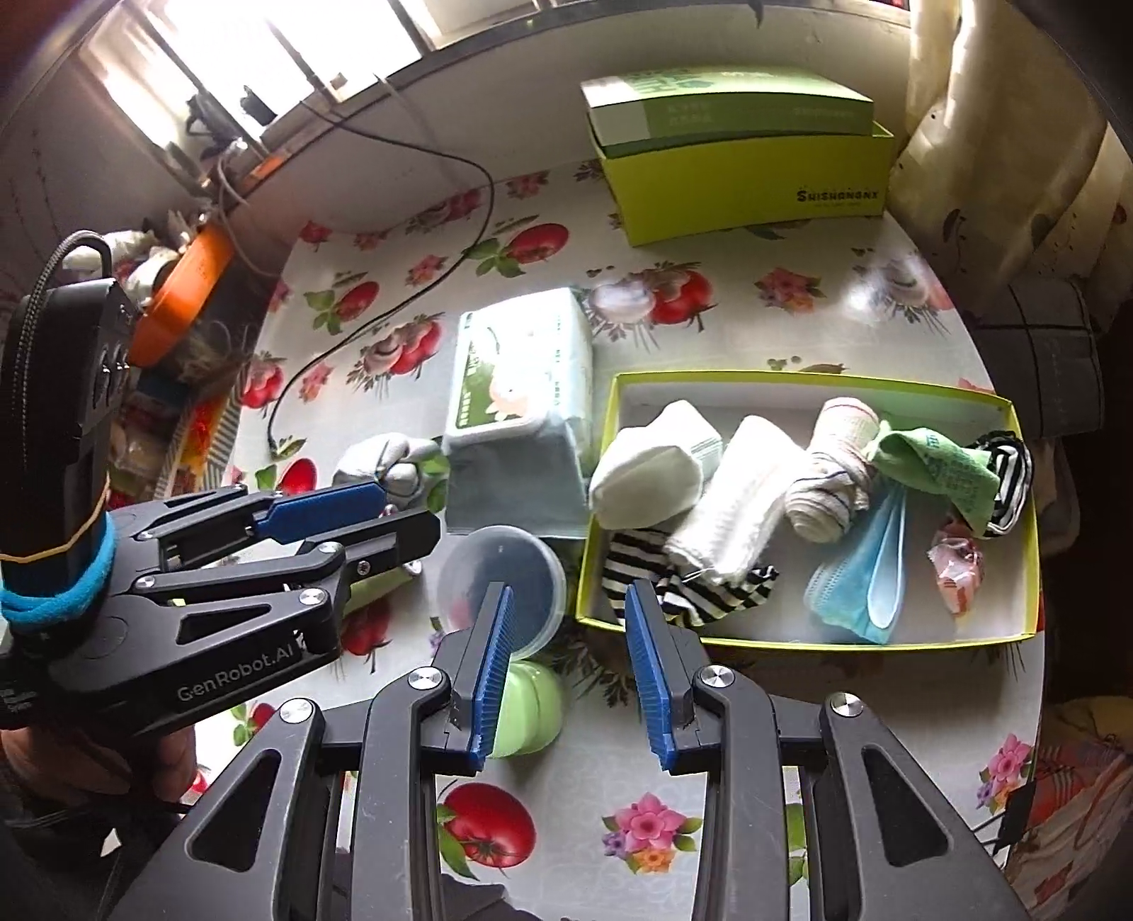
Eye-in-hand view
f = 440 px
### Moving the rolled beige sock at [833, 479] away from the photo's centre by pulling: which side is the puller on, right or left?
Right

### Should the camera swing right or left to carry the blue face mask away from the centre of the view?
Left

### If the blue face mask were nudged away from the picture's centre line, which way would it travel, left or right?
Right

### If this photo were printed mirror-reversed across a two-page spread, which page would the green cloth at [935, 468] be on, left or right?
Left

### To move the white folded cloth at [744, 489] to the centre of the picture, should it be slid right or left?
Left

